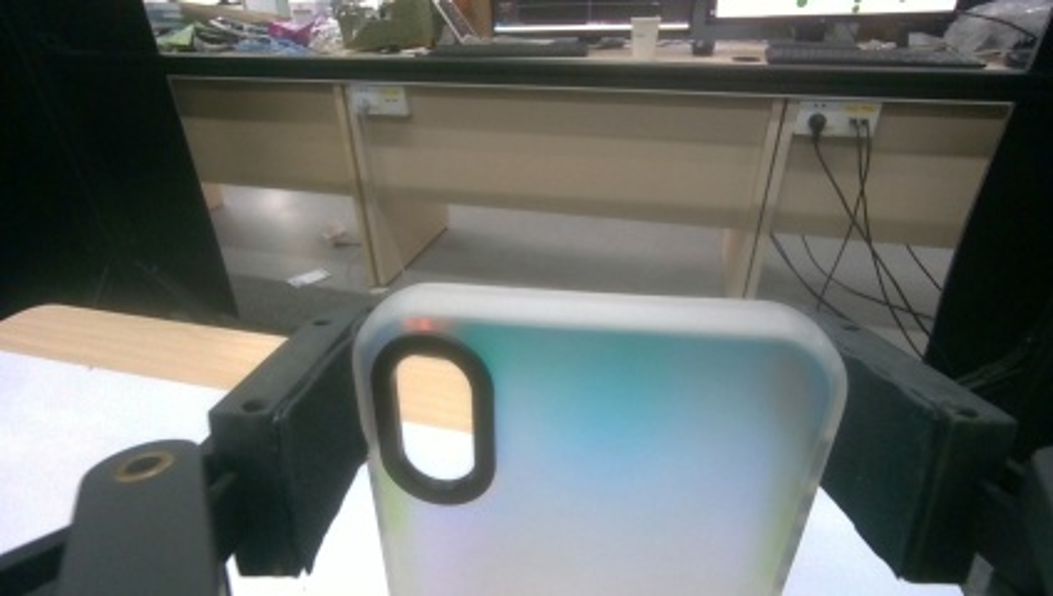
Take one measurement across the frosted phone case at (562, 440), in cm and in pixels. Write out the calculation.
Physical size ≈ 7.0 cm
Edge pixels: (368, 440), (830, 440)
Apparent size = 830 − 368 = 462 px
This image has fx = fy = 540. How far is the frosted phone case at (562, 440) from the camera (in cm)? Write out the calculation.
Distance from the camera = focal length × physical size ÷ apparent size = 540 × 7.0 ÷ 462 = 8.2 cm
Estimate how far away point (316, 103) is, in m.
1.583
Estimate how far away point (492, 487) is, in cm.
8.6
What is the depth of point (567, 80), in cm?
99.4
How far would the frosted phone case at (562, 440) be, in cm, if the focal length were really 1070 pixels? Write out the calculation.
Distance from the camera = focal length × physical size ÷ apparent size = 1070 × 7.0 ÷ 462 = 16.2 cm
